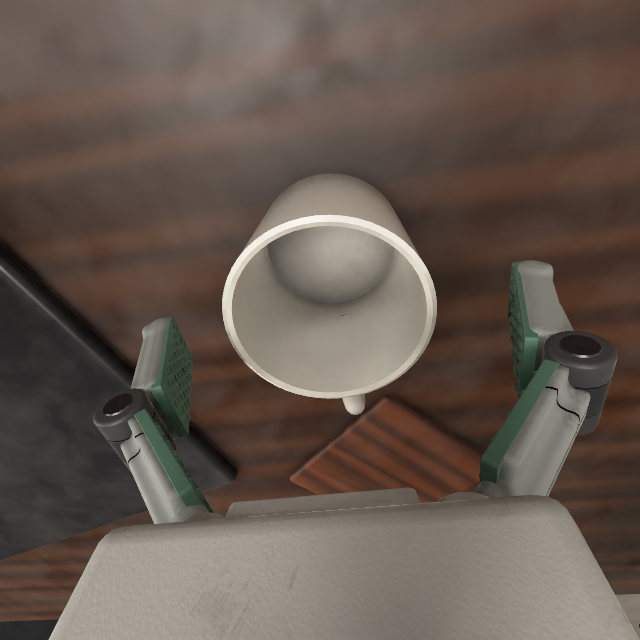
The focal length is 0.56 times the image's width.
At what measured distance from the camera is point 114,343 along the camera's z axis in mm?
281

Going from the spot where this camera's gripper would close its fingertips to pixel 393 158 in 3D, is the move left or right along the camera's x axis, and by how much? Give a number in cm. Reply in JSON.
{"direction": "right", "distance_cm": 3.3}

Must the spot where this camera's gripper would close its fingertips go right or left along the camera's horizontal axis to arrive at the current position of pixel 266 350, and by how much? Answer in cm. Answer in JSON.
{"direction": "left", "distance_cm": 3.4}

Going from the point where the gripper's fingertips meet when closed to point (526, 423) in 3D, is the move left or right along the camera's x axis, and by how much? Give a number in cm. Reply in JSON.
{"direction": "right", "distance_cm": 3.8}

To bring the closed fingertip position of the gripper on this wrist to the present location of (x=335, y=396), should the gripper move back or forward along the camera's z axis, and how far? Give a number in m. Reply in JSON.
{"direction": "forward", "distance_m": 0.020}

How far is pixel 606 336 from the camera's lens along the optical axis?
0.860ft

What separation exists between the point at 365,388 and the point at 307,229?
0.337 feet

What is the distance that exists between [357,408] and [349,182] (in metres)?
0.118

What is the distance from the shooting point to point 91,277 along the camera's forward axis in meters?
0.251

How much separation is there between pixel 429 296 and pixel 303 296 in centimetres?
11.3

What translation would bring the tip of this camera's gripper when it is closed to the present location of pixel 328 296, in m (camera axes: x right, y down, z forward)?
(-0.002, -0.013, 0.088)

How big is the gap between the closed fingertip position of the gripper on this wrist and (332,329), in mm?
65

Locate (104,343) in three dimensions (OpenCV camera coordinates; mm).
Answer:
(-161, 18, 276)

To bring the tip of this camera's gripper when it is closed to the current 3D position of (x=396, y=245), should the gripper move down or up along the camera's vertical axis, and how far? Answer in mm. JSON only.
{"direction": "up", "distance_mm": 25}

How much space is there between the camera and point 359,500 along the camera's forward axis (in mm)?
64

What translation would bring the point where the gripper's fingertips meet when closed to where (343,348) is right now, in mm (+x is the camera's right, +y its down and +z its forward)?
(6, 18, 48)

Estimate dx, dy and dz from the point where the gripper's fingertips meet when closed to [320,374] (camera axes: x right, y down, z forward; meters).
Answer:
(-0.007, 0.030, 0.031)

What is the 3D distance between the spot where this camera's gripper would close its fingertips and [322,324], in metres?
0.069

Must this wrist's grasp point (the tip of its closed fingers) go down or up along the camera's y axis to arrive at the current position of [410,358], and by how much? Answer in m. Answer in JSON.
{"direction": "down", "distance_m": 0.020}

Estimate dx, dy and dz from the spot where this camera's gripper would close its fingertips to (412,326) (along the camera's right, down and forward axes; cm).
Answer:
(3.6, 0.5, 1.4)
